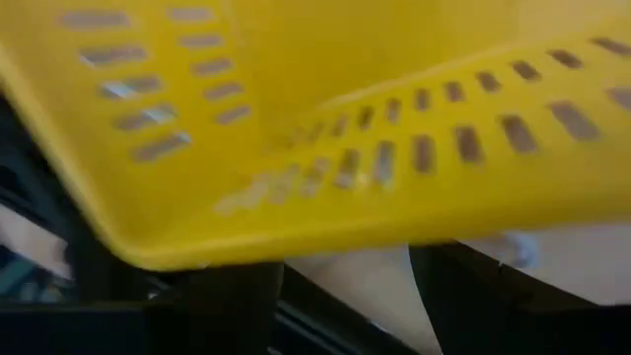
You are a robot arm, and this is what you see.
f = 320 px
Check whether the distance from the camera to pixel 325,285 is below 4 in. no
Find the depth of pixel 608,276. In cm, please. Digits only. 13.6
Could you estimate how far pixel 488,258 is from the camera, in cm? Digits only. 7.8
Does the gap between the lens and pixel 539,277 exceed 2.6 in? yes
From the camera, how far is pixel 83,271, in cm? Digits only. 13.2
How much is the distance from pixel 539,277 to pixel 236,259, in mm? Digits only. 141
